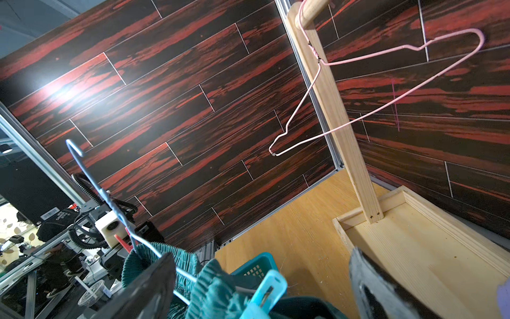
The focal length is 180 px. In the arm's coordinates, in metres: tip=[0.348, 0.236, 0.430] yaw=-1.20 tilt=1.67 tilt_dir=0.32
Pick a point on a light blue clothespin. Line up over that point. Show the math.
Light blue clothespin: pixel (266, 292)
Spot straight below the gripper: below the picture
Gap right in the picture ≈ -0.013 m
Gap up in the picture ≈ 0.010 m
Picture right, in the arm's axes = (cos(yaw), sin(yaw)) = (cos(-1.20), sin(-1.20)) = (0.362, -0.932)
Picture up, in the arm's axes = (-sin(yaw), cos(yaw)) = (0.932, 0.362)
Move = gap right · picture right + gap up · picture up = -0.013 · (0.362, -0.932) + 0.010 · (0.932, 0.362) = (0.005, 0.016) m
Goal = tip + move = (0.348, 0.236) + (0.005, 0.016) = (0.353, 0.252) m
Distance to move = √(0.005² + 0.016²) = 0.017 m
Already lined up (within 0.02 m)? 0.017 < 0.02, so yes
